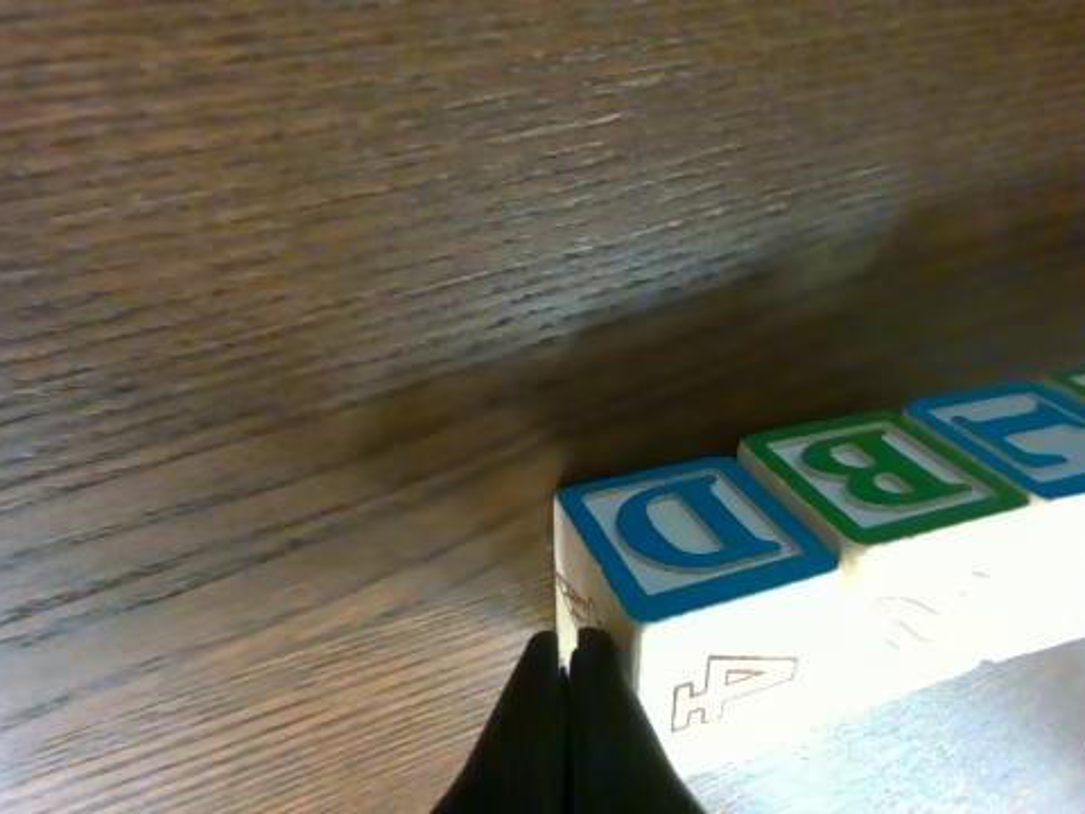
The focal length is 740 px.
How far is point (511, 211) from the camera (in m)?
0.090
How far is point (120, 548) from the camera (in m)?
0.086
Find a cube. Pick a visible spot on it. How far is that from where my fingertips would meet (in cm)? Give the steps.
Where the fingertips would meet: at (568, 668), depth ≈ 9.5 cm
Cube: at (893, 496), depth ≈ 10.2 cm
Forward = object depth − fingertip depth = 10.2 − 9.5 = 0.7 cm
Right of the fingertips ≈ 4.5 cm
Down from the fingertips ≈ -2.2 cm
Straight-line distance = √(forward² + right² + down²) = √(0.7² + 4.5² + (-2.2)²) = 5.1 cm
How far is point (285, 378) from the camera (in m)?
0.086
